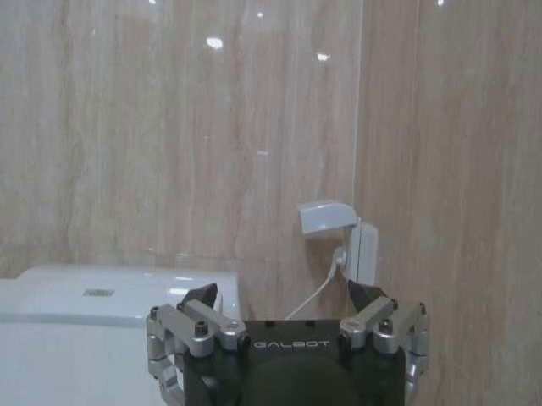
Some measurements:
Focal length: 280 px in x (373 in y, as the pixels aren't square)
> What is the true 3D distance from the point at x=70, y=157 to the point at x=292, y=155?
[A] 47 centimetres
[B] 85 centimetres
A
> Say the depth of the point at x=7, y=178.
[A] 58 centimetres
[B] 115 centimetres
A
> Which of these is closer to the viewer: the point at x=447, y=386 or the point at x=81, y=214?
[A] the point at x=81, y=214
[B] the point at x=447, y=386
B
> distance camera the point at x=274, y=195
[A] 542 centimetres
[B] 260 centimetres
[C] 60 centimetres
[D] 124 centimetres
C
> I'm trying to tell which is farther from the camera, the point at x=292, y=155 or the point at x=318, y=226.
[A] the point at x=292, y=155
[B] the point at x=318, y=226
A
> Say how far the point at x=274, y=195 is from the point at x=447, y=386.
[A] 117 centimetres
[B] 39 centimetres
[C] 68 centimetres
B
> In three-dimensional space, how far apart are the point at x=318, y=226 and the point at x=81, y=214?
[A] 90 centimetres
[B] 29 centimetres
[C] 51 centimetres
C
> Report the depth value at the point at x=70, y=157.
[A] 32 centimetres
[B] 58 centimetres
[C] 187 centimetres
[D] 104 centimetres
B
